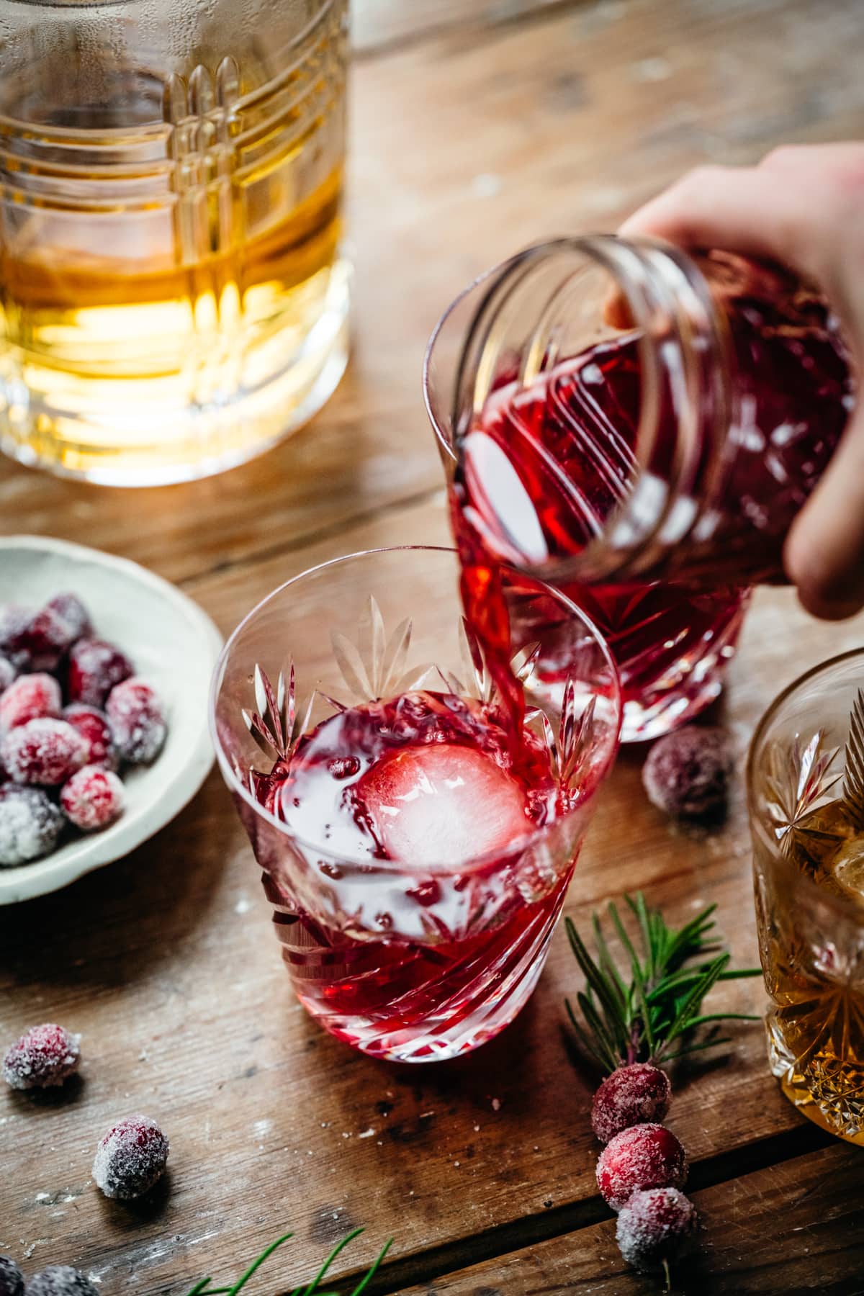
Need depth of the sugared cranberry at column 690, row 771 from the camera. (in cm) Round it.

45

closer one? the crystal cut glass tumbler at column 410, row 793 / the point at column 643, row 179

crystal cut glass tumbler at column 410, row 793

I need to know if the point at column 588, row 78 is closer than 37 cm to the camera.

No.

Camera-to-point at column 181, row 310 range, in cm? Round it.

48

